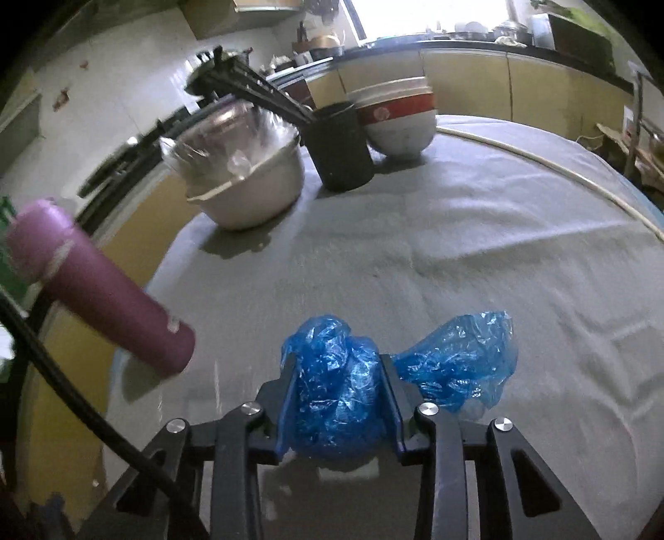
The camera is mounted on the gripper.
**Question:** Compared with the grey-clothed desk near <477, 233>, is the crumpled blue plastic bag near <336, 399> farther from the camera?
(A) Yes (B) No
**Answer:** B

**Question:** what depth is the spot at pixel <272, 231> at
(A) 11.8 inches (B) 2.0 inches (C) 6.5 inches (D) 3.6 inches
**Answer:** A

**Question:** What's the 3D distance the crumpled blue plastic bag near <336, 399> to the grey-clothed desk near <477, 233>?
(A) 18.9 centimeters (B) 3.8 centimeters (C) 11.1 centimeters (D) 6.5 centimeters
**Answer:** A

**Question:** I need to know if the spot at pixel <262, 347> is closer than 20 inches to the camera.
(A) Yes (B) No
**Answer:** A

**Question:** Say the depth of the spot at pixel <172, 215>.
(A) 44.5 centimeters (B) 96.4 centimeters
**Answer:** A

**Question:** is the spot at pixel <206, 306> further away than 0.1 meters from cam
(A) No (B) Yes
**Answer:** B

